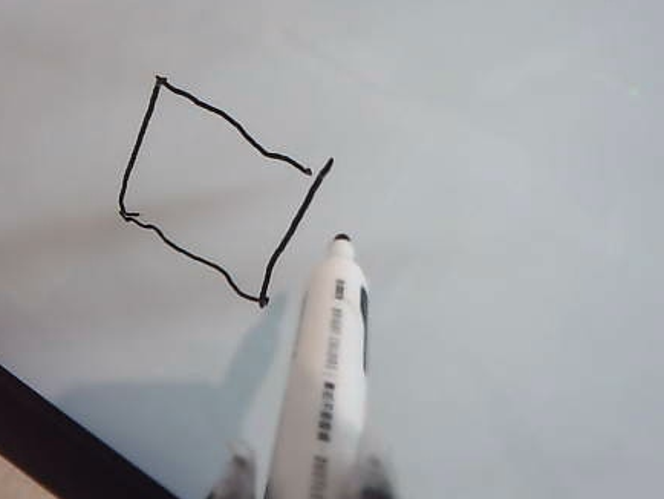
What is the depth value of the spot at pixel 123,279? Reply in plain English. From the viewpoint of this photo, the spot at pixel 123,279 is 32.6 cm away.
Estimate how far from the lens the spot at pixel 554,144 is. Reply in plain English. Seen from the camera, the spot at pixel 554,144 lies at a depth of 21.6 cm.
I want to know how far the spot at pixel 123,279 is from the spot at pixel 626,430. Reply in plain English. The estimated distance from the spot at pixel 626,430 to the spot at pixel 123,279 is 22.1 cm.
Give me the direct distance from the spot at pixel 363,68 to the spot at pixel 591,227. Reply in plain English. Measured in 3D, the distance from the spot at pixel 363,68 to the spot at pixel 591,227 is 9.2 cm.
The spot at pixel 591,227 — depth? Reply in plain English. The depth of the spot at pixel 591,227 is 22.1 cm.
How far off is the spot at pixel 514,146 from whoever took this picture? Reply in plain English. In this image, the depth of the spot at pixel 514,146 is roughly 22.1 cm.
